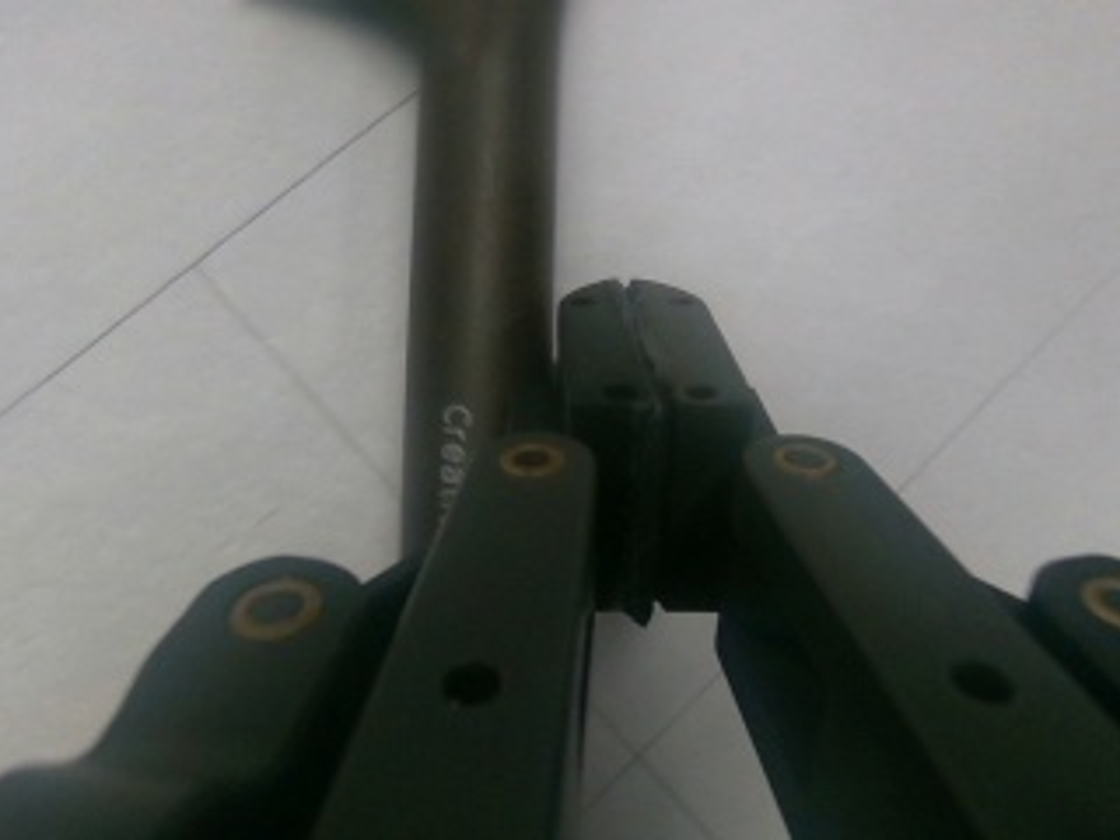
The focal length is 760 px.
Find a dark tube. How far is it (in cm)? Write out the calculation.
Pixel: (488, 92)
Endpoints: (414, 275), (550, 281)
Span in pixels = √((550 − 414)² + (281 − 275)²) = 136 px
Actual span ≈ 1.8 cm
Distance from the camera = focal length × actual span / span in pixels = 760 × 1.8 / 136 = 10.1 cm
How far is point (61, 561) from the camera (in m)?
0.098
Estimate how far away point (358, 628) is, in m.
0.061
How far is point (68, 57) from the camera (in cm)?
10.1
